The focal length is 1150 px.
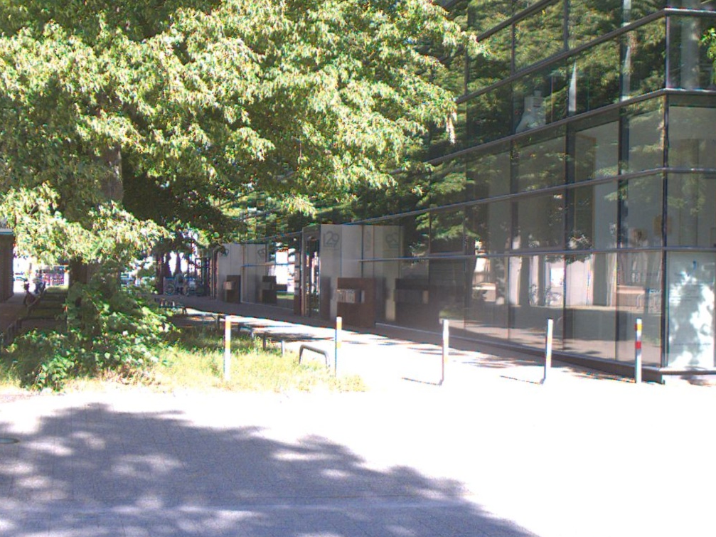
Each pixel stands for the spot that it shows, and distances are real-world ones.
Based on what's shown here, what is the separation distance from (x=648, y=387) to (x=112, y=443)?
26.5ft

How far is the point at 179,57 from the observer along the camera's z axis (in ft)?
44.4

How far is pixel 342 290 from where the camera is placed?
1241 inches

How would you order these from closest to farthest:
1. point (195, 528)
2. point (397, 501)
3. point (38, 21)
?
point (195, 528) → point (397, 501) → point (38, 21)

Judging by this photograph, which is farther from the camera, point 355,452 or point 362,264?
point 362,264

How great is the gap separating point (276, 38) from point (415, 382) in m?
5.12

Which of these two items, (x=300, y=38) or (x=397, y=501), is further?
(x=300, y=38)

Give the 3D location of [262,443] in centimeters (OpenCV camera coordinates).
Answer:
(-94, 164, 1121)

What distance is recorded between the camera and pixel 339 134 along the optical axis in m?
16.7

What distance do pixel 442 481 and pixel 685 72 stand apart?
38.8 ft

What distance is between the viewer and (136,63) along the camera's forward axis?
12.1m

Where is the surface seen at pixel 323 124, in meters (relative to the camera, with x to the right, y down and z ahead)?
(-0.48, -1.89, 15.88)

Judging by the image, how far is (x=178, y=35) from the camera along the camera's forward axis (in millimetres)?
11664

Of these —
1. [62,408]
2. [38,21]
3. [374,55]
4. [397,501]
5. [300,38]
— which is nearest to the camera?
[397,501]

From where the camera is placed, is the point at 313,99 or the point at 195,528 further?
the point at 313,99

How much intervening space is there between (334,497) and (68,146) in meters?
6.08

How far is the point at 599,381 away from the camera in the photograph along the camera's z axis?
16874mm

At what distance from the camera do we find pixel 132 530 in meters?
7.52

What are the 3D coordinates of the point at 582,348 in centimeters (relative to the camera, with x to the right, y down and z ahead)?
(450, 153, 2316)

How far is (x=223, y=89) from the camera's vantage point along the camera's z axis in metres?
11.8

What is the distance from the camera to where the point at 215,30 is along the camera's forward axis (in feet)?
40.1

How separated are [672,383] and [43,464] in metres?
9.86

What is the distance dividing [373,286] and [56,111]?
16.9 metres
